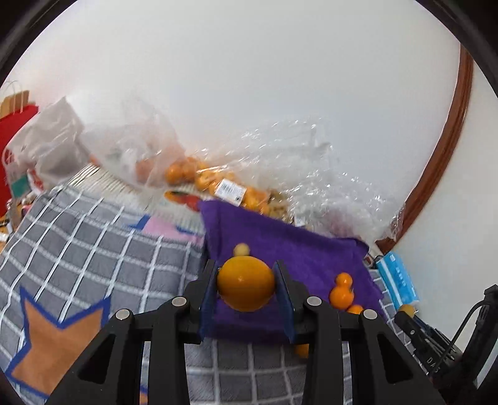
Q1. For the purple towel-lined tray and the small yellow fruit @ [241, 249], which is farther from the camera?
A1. purple towel-lined tray

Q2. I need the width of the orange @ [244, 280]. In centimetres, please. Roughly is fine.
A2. 3

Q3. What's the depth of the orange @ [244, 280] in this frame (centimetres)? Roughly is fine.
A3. 10

